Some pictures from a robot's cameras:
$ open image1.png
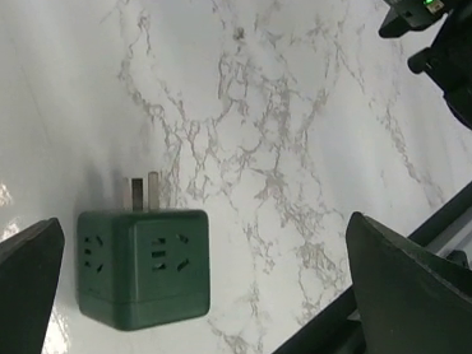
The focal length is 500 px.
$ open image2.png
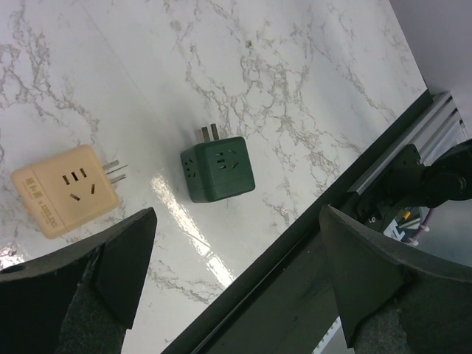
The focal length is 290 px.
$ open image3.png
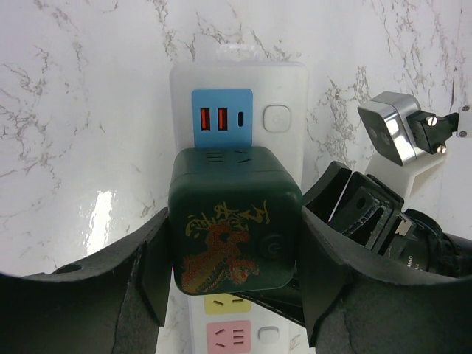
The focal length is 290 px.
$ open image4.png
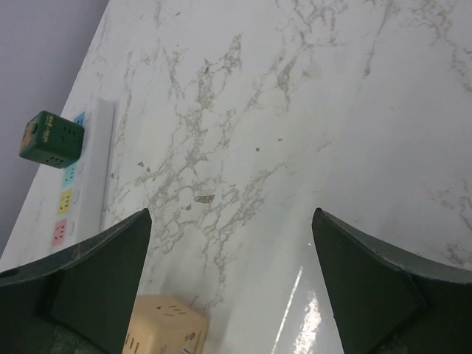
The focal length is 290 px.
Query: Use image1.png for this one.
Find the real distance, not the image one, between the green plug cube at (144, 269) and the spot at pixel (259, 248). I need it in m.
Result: roughly 0.141m
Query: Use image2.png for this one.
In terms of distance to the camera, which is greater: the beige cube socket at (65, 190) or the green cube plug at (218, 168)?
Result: It's the green cube plug.
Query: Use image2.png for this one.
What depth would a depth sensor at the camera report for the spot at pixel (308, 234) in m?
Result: 0.401m from the camera.
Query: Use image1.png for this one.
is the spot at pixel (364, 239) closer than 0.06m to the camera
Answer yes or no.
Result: no
